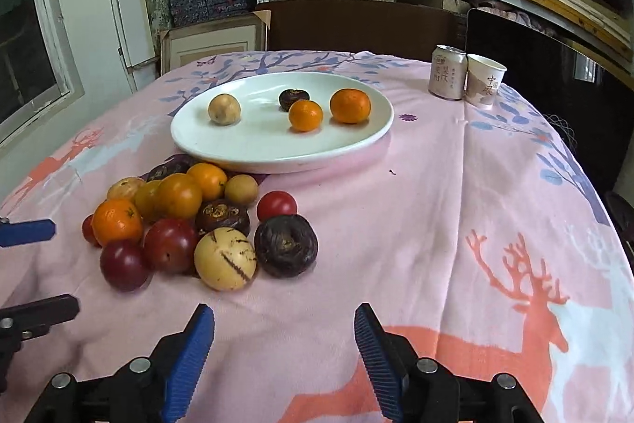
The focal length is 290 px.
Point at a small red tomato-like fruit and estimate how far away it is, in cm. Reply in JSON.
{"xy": [277, 203], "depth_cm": 20.8}
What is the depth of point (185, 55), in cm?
123.0
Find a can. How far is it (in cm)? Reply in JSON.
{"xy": [448, 61], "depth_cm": 34.8}
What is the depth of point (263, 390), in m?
0.137
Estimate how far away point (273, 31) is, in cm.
107.7
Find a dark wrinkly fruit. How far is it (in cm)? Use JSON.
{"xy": [284, 239], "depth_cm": 18.4}
